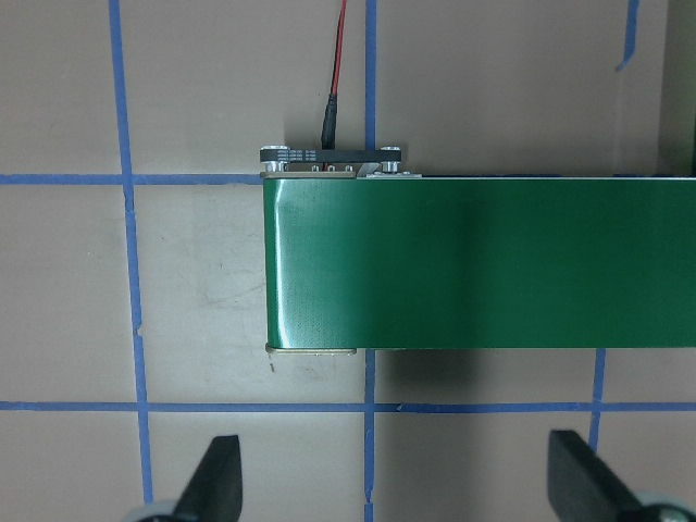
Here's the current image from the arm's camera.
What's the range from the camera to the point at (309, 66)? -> Around 48.0cm.
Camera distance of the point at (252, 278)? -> Around 51.3cm.
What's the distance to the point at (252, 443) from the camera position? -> Around 54.3cm.
